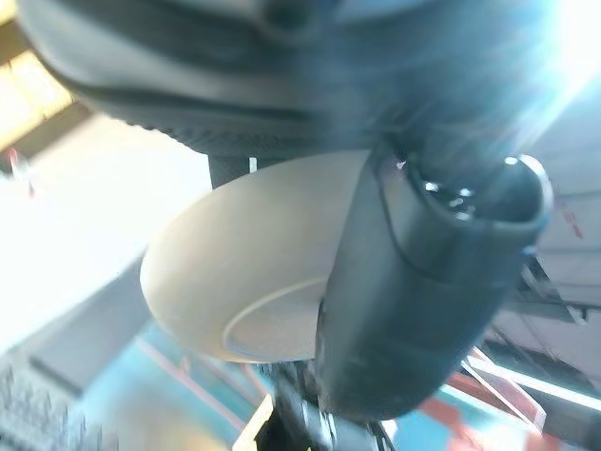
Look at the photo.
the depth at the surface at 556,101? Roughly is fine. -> 6 cm.
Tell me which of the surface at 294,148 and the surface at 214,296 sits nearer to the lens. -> The surface at 294,148.
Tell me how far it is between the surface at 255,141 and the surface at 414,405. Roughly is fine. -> 9 cm.
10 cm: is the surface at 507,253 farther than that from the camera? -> No.
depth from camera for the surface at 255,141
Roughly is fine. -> 7 cm.
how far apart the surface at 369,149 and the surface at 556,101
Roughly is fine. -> 4 cm.
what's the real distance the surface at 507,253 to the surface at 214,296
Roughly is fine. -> 8 cm.
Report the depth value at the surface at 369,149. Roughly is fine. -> 7 cm.
